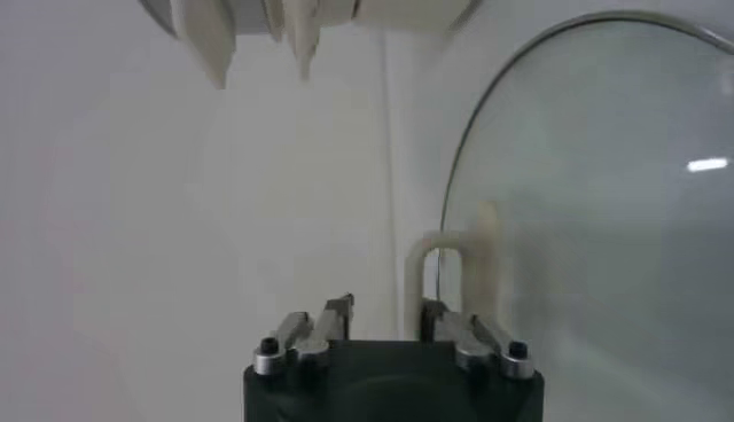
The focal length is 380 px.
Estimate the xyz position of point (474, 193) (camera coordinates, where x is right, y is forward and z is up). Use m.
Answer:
(0.085, 0.303, 0.015)

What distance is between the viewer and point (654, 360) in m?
0.155

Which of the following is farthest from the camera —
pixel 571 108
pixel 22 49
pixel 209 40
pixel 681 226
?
pixel 22 49

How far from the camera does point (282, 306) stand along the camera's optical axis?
1.820ft

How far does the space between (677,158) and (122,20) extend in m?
0.645

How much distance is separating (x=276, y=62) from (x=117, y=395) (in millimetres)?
524

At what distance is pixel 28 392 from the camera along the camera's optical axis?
0.511m

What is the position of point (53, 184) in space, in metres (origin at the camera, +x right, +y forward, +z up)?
(-0.433, 0.512, 0.039)

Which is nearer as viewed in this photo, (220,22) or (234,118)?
(220,22)

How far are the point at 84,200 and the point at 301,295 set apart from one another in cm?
32.8

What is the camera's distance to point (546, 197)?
0.216 meters

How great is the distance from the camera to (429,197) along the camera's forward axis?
1.337 ft

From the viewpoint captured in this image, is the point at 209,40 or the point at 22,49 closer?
the point at 209,40

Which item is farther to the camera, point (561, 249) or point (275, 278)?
point (275, 278)

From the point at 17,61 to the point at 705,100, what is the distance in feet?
2.360

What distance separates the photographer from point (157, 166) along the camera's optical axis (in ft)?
1.737

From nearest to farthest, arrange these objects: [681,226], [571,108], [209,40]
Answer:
[681,226] < [571,108] < [209,40]

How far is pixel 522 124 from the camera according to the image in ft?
0.760

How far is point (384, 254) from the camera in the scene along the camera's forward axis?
57.2 cm

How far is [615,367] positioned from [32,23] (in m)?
0.736

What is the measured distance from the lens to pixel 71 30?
0.512 m

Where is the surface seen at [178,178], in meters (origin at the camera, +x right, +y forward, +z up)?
(-0.270, 0.533, 0.048)

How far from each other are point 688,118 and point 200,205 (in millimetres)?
539
